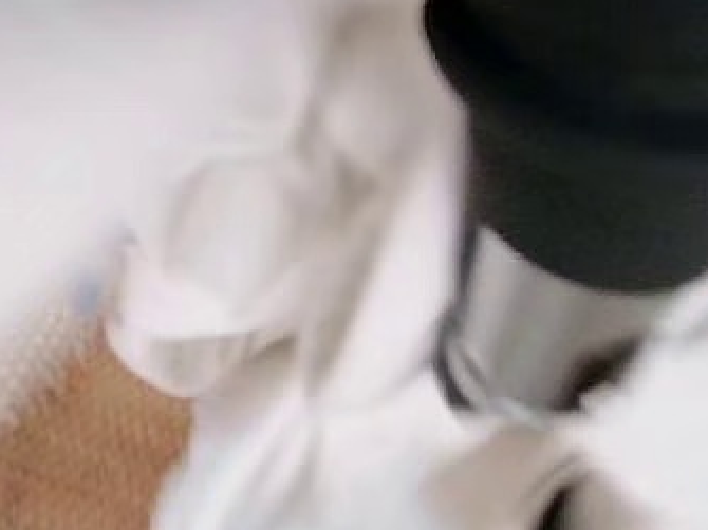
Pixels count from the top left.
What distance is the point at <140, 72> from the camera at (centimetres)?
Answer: 9.4 cm or so.
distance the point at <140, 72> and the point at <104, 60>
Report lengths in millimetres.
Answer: Somewhere around 5 mm.
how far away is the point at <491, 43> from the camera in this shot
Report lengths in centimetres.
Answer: Approximately 7.2 cm.
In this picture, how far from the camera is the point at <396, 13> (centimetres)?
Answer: Looks like 9.7 cm.
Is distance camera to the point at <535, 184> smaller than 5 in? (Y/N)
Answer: Y.
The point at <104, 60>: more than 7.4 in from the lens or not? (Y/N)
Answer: N.
